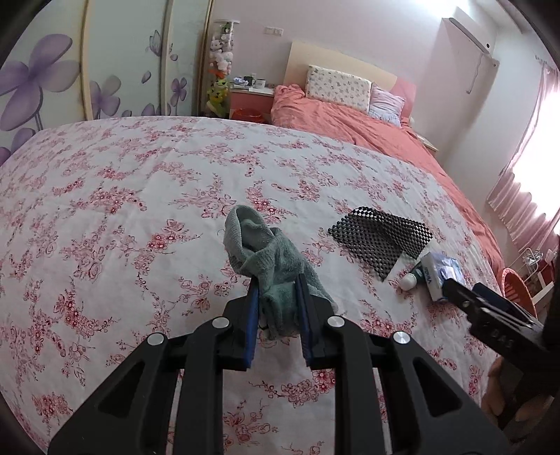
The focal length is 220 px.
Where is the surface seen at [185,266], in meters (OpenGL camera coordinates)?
(-0.074, -0.030, -0.158)

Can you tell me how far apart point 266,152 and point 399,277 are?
24.3 centimetres

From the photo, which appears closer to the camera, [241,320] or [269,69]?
[241,320]

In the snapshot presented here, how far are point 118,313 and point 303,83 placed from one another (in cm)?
230.2

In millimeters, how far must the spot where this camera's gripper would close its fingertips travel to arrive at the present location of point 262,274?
24

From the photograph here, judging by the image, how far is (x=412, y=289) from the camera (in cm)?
18.6

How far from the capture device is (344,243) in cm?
21.0

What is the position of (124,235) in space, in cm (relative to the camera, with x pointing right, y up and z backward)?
(-14.2, -0.7, -16.1)

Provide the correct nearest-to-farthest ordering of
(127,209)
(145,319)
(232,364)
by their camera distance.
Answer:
(232,364), (145,319), (127,209)

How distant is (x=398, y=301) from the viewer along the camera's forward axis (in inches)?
6.88

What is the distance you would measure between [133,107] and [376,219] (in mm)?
1437

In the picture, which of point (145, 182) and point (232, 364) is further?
point (145, 182)

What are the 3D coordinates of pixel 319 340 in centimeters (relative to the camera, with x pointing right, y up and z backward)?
(1.4, -4.0, -6.9)

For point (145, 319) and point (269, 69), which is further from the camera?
point (269, 69)

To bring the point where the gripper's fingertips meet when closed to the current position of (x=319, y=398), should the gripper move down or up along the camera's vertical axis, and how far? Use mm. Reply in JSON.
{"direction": "down", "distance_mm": 78}

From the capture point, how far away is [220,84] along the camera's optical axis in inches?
67.71

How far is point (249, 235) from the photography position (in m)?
0.127

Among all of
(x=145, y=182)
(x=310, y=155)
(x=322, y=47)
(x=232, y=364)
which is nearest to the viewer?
(x=232, y=364)

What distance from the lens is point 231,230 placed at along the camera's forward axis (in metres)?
0.126

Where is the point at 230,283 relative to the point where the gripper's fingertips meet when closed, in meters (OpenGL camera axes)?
(-0.036, -0.007, -0.027)

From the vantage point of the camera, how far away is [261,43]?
1.571m

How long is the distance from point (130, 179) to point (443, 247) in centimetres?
43.0

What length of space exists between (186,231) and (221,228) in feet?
0.107

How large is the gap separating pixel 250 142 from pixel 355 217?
19.9cm

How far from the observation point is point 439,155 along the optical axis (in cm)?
240.9

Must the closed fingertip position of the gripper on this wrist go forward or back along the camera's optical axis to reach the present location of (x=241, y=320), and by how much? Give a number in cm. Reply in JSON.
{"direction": "back", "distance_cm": 5.3}

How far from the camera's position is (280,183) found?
0.257 metres
